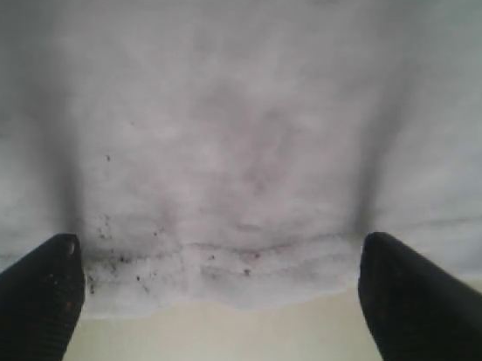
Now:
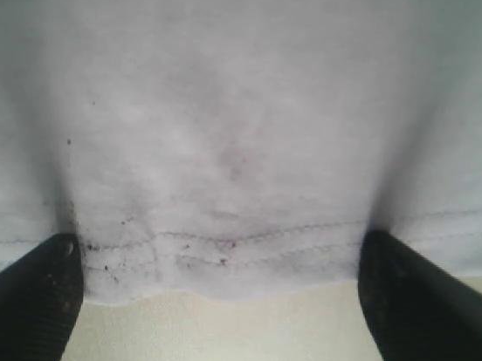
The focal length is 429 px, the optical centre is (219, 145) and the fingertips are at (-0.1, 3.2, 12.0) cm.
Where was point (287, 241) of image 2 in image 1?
[305, 251]
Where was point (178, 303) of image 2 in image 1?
[202, 314]
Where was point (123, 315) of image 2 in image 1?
[151, 327]
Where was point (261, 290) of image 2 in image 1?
[281, 299]
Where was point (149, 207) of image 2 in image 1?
[179, 219]
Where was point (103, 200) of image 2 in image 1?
[137, 213]
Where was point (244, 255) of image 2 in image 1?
[266, 266]
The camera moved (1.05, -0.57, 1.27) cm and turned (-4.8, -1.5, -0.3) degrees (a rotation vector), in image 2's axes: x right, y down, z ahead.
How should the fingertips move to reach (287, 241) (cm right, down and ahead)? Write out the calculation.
Match in image 1: (305, 251)
Lens distortion: small
With the camera's turn undone = (305, 251) rotated by (4.8, 1.5, 0.3) degrees = (315, 214)
Parallax in x = 315 - 287 = 28 px
Pixels from centre = 315 - 219 = 96 px
Depth = (focal length · move right - pixels from centre · move ahead) / parallax = (429 · 1.05 - 96 · 1.27) / 28 = (450.45 - 121.92) / 28 = 328.53 / 28 = 11.7 cm
Right of the camera = (x - centre x) · depth / focal length = (287 - 219) · 11.7 / 429 = 1.9 cm
Down from the camera = (y - centre y) · depth / focal length = (241 - 145) · 11.7 / 429 = 2.6 cm
From the fingertips = (right, down, depth) - fingertips = (1.9, 2.6, 11.7) - (-0.1, 3.2, 12.0) = (2.0, -0.6, -0.3) cm
Between the fingers? yes
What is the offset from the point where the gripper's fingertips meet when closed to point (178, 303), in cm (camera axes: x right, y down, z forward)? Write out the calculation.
Match in image 1: (202, 314)
Lens distortion: small
With the camera's turn undone = (202, 314) rotated by (4.8, 1.5, 0.3) degrees = (213, 274)
Parallax in x = 213 - 178 = 35 px
Pixels from centre = 213 - 219 = -6 px
Depth = (focal length · move right - pixels from centre · move ahead) / parallax = (429 · 1.05 - (-6) · 1.27) / 35 = (450.45 - (-7.62)) / 35 = 458.07 / 35 = 13.1 cm
Right of the camera = (x - centre x) · depth / focal length = (178 - 219) · 13.1 / 429 = -1.3 cm
Down from the camera = (y - centre y) · depth / focal length = (303 - 145) · 13.1 / 429 = 4.8 cm
From the fingertips = (right, down, depth) - fingertips = (-1.3, 4.8, 13.1) - (-0.1, 3.2, 12.0) = (-1.2, 1.6, 1.1) cm
Between the fingers? no
